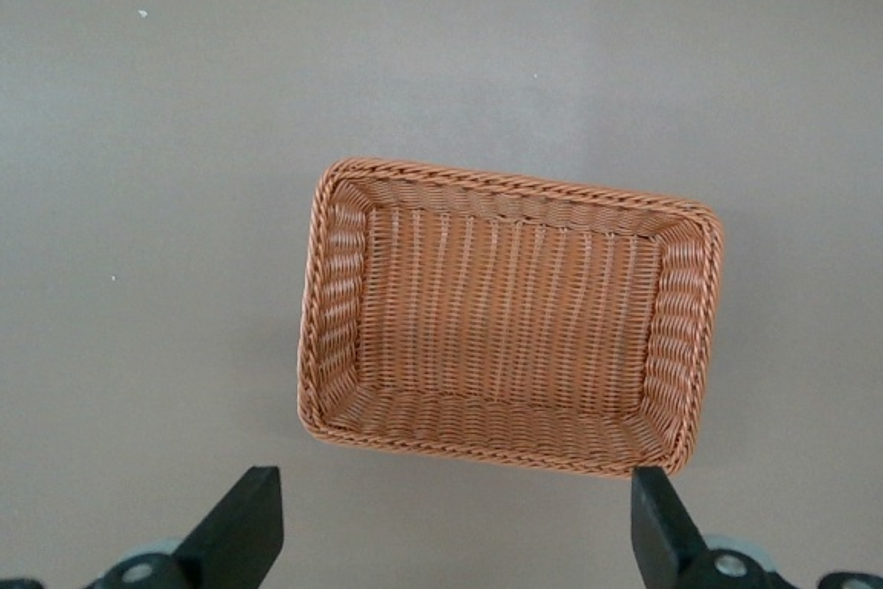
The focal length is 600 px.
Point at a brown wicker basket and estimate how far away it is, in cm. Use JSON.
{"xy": [502, 318], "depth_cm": 55.8}
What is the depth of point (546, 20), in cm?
54.4
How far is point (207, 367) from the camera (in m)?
0.57
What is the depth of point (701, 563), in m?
0.11
